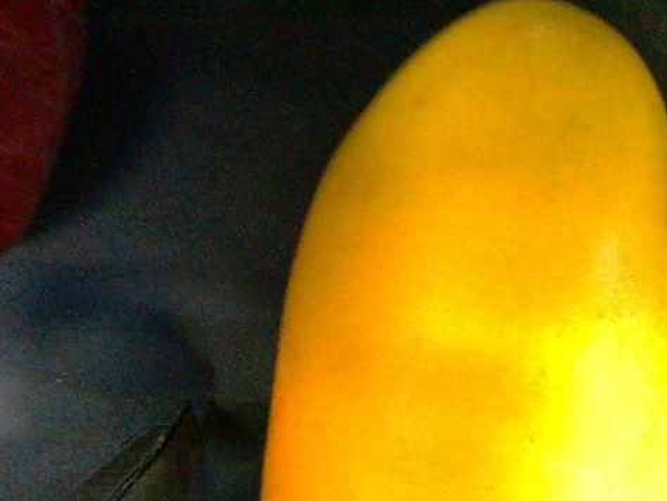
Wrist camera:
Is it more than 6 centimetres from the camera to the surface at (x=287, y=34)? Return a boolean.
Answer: true
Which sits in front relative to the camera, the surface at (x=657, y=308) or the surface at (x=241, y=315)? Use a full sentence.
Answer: Out of the surface at (x=657, y=308) and the surface at (x=241, y=315), closest to the camera is the surface at (x=657, y=308).
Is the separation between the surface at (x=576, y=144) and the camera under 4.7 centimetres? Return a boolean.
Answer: false
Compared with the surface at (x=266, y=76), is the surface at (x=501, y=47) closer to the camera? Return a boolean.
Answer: true
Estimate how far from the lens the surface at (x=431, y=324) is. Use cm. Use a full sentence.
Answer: The surface at (x=431, y=324) lies at roughly 6.4 centimetres from the camera.
